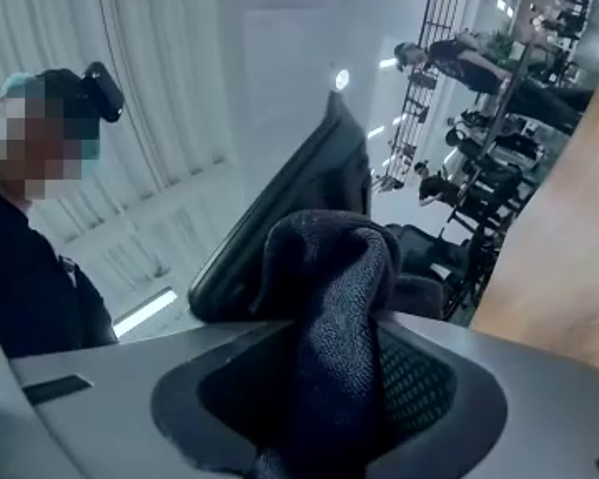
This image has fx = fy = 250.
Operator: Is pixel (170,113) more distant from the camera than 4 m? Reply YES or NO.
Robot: NO
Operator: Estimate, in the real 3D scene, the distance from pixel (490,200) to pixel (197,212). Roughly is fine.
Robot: 3.0 m
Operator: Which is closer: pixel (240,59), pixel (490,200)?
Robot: pixel (240,59)
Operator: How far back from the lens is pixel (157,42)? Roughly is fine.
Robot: 1.3 m
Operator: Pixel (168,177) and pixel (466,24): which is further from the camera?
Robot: pixel (466,24)
